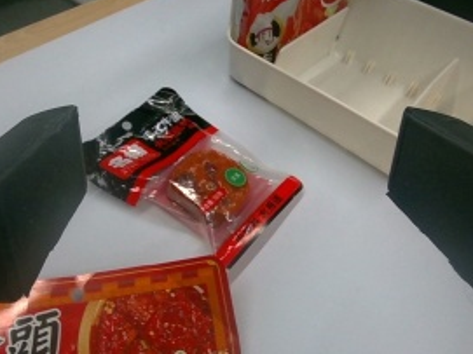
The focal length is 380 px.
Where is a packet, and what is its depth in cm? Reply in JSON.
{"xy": [164, 159], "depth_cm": 30.4}
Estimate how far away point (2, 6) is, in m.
1.690
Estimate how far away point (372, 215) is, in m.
0.303
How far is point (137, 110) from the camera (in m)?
0.337
